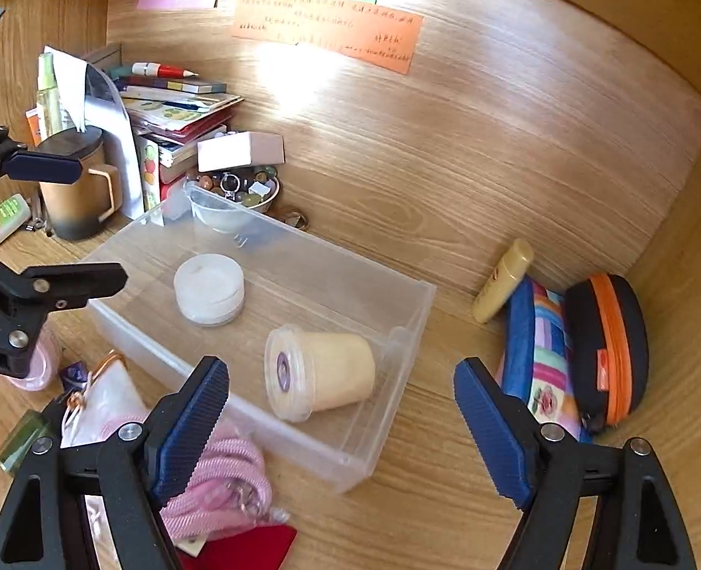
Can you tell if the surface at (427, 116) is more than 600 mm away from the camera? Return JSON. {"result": false}
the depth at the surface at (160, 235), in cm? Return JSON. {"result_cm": 29.2}
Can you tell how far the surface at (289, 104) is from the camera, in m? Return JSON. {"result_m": 0.334}
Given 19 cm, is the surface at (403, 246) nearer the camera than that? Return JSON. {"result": false}
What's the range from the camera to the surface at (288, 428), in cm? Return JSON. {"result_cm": 17.0}
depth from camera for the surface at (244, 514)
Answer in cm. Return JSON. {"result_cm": 16.5}
